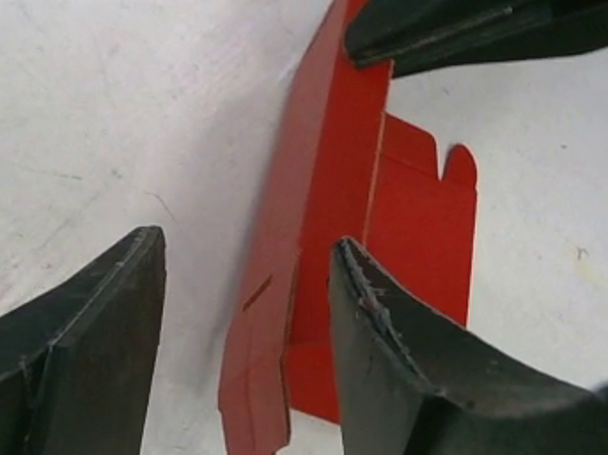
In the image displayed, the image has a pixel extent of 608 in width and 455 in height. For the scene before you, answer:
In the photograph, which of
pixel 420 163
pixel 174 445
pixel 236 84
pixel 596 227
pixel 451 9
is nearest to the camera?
pixel 451 9

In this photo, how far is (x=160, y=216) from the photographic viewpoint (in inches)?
12.10

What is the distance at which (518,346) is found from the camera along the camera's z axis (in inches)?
14.32

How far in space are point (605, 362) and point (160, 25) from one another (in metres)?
0.289

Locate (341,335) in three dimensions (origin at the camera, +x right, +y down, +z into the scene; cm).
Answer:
(0.6, 1.8, 12.1)

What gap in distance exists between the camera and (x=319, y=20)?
360mm

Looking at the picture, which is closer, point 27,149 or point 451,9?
point 451,9

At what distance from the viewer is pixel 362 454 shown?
9.5 centimetres

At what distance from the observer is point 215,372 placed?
0.993 ft

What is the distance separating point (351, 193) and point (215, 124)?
138 millimetres

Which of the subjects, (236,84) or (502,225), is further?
(502,225)

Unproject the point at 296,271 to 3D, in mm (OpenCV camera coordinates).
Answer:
(-2, 12, 203)

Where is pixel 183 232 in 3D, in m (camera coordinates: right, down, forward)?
(-0.054, 0.002, 0.310)

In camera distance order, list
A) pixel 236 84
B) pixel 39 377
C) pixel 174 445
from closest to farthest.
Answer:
pixel 39 377 → pixel 174 445 → pixel 236 84

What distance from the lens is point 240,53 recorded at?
338mm

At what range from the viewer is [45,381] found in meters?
0.076

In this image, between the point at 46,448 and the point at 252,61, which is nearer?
the point at 46,448

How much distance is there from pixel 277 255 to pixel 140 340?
10.5 centimetres

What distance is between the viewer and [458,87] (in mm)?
384

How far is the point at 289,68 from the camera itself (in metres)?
0.347

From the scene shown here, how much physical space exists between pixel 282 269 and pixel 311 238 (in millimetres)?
16

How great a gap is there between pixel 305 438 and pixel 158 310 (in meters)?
0.184

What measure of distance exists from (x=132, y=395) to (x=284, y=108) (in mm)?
238
